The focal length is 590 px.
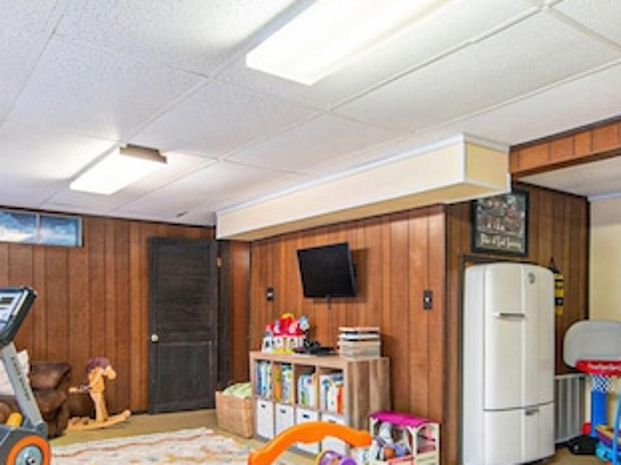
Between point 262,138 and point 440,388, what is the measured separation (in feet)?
7.47

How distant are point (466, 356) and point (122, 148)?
2.95 m

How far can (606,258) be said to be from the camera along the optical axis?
5.62 m

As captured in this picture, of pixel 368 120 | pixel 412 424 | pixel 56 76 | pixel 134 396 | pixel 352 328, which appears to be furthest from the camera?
pixel 134 396

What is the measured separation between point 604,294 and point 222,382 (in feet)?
15.3

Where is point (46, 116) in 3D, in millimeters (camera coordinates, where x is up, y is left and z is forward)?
(639, 1495, 3665)

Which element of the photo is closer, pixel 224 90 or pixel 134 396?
pixel 224 90

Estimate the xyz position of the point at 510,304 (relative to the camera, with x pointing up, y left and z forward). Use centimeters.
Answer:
(-57, -158, 452)

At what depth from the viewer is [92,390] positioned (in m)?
6.60

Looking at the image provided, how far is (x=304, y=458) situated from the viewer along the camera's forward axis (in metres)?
5.21

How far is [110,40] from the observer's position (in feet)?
8.68

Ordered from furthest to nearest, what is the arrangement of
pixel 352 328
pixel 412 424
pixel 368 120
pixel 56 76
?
1. pixel 352 328
2. pixel 412 424
3. pixel 368 120
4. pixel 56 76

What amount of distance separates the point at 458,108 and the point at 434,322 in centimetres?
186

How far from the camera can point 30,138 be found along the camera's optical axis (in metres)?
4.13

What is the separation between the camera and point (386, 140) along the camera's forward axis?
13.3 feet

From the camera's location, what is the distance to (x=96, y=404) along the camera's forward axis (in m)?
6.58

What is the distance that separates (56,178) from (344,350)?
2.86 meters

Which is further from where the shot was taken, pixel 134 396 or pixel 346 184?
pixel 134 396

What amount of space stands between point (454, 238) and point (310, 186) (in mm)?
1414

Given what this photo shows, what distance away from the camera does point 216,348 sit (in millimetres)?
7581

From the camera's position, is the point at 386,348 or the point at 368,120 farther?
the point at 386,348

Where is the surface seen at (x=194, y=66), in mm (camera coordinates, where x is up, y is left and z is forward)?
(740, 516, 2895)

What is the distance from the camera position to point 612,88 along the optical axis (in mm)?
2987
